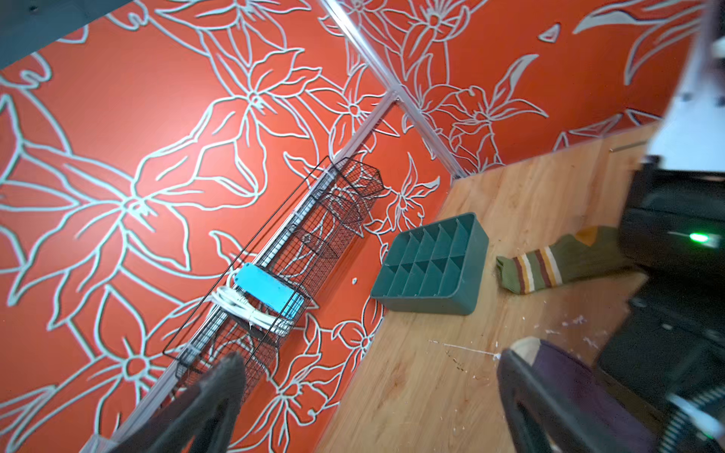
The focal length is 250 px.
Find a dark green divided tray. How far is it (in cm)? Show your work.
Pixel: (431, 272)
Edges: (426, 312), (432, 223)
Apparent size = sqrt((432 - 426)**2 + (312 - 223)**2) = 89 px
True size ~ 24.4 cm
Distance = focal length * true size / apparent size = 250 * 24.4 / 89 = 68.5 cm
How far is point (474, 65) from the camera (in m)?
0.718
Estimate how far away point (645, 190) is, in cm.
17.5
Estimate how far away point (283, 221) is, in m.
0.676
